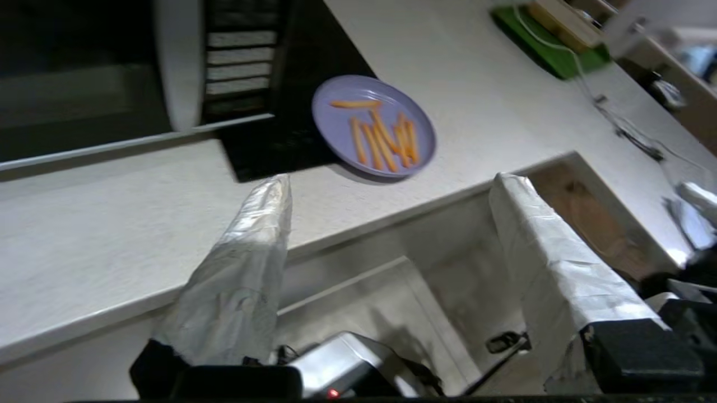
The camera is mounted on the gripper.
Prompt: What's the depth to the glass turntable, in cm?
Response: I don't see any glass turntable in this image.

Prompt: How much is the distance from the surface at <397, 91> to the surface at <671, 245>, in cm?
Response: They're about 56 cm apart.

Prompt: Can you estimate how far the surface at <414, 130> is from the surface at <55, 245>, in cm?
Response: About 47 cm.

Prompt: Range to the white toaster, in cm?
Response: This photo doesn't show any white toaster.

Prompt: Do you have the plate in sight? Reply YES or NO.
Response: YES

